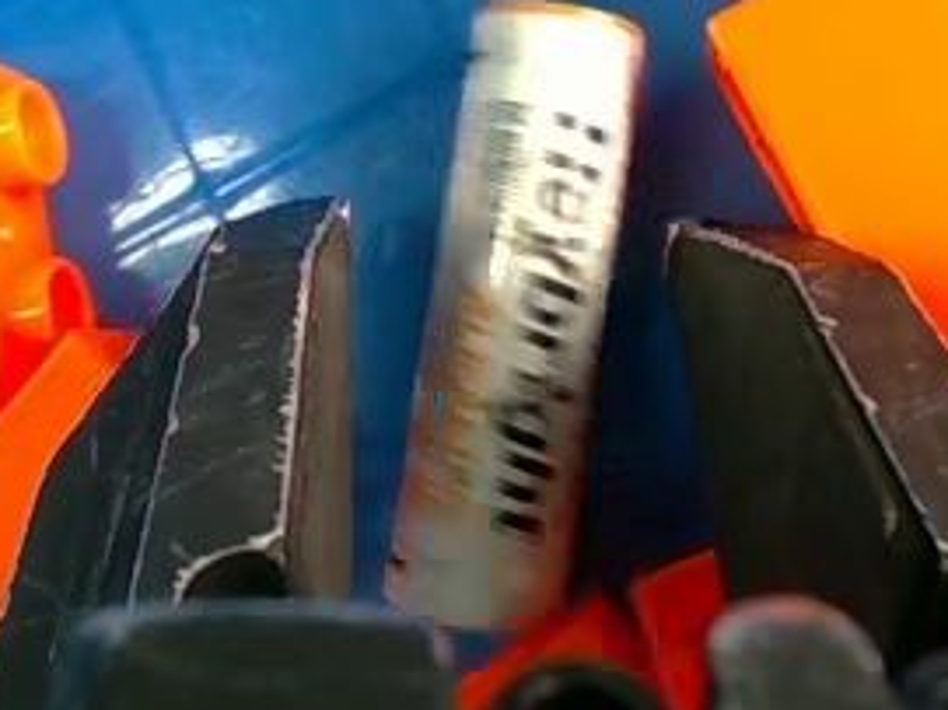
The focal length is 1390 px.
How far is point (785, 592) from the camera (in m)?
0.091
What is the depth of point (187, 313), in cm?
9.6
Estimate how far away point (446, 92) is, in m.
0.113
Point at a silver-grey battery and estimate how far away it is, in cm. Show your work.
Location: (522, 313)
Edges: (468, 632), (565, 3)
Size in the image = √((565 - 468)² + (632 - 3)²) = 636 px
True size ≈ 4.6 cm
Depth = focal length × true size / size in the image = 1390 × 4.6 / 636 = 10.1 cm
